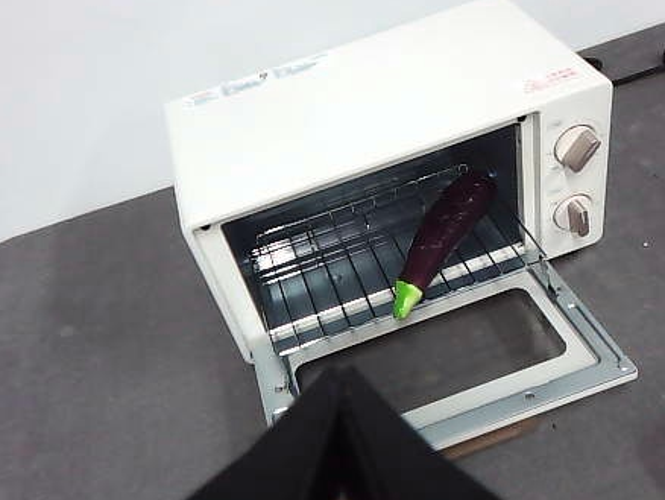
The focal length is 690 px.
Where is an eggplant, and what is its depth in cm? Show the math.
Pixel: (445, 231)
Edge pixels: (418, 227), (451, 252)
Apparent size = √((451 − 418)² + (252 − 227)²) = 41 px
True size ≈ 3.6 cm
Distance from the camera = focal length × true size ÷ apparent size = 690 × 3.6 ÷ 41 = 60.6 cm
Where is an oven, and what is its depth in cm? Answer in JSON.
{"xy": [359, 98], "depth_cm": 60.4}
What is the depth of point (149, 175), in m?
0.932
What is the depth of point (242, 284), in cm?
58.1
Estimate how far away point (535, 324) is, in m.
0.648
